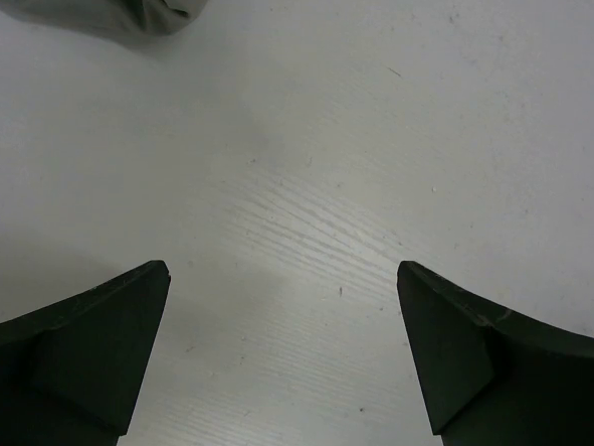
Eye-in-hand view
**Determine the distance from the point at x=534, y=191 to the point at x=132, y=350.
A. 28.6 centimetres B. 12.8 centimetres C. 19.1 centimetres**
A

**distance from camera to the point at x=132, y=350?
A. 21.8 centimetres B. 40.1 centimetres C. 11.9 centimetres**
C

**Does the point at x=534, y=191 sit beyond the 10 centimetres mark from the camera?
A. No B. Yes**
B

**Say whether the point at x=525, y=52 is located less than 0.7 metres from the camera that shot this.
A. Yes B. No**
A

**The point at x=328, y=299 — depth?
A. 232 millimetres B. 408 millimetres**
A

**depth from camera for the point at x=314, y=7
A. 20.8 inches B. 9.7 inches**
B

